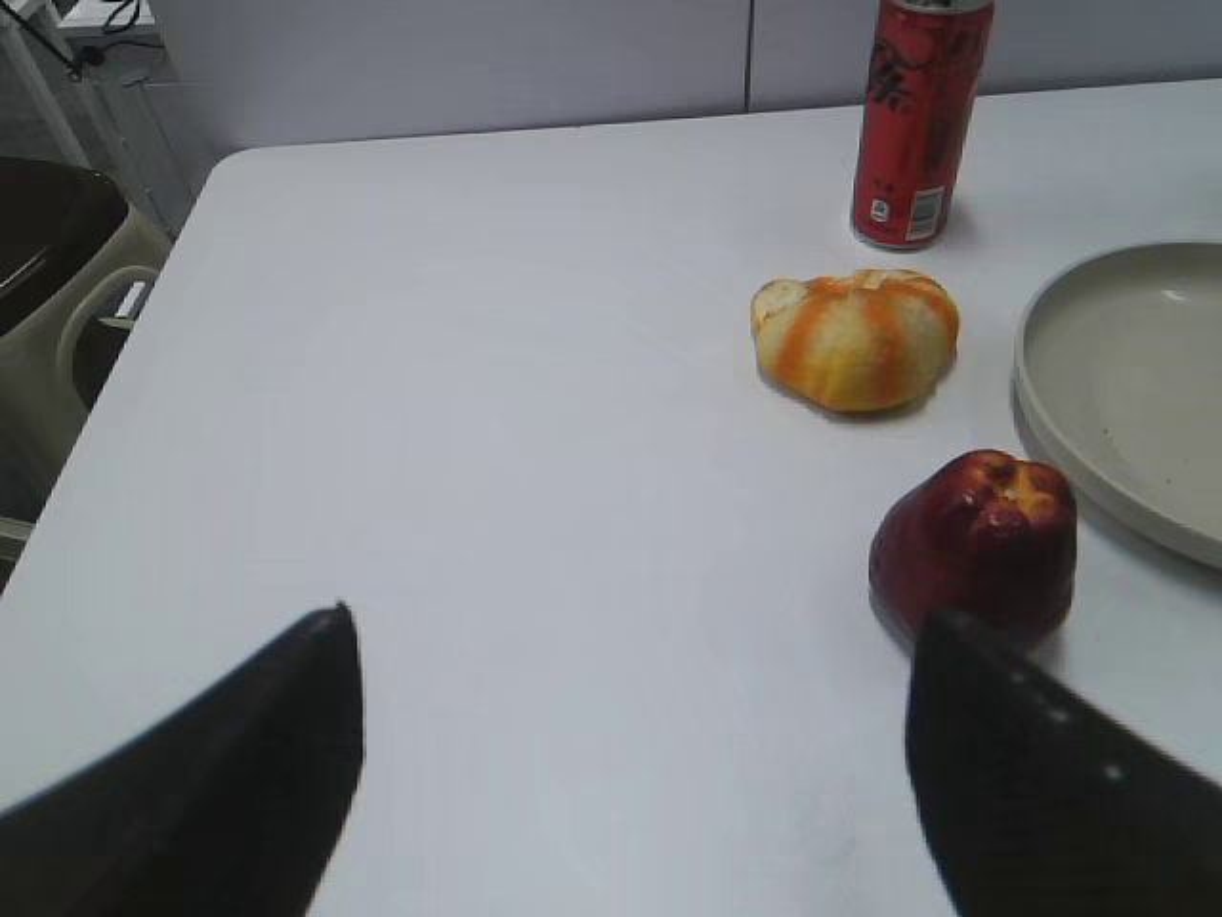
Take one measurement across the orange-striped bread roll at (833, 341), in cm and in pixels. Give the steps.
Physical size ~ 9.5 cm
Edge pixels: (756, 347), (956, 334)
Size in the image = sqrt((956 - 756)**2 + (347 - 334)**2) = 200 px
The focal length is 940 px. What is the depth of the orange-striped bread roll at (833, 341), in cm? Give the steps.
Distance from the camera = focal length * physical size / size in the image = 940 * 9.5 / 200 = 44.6 cm
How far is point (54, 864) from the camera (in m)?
0.066
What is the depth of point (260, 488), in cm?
44.6
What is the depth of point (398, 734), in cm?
35.6
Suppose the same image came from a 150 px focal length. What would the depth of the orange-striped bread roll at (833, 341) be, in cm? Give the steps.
Distance from the camera = focal length * physical size / size in the image = 150 * 9.5 / 200 = 7.1 cm
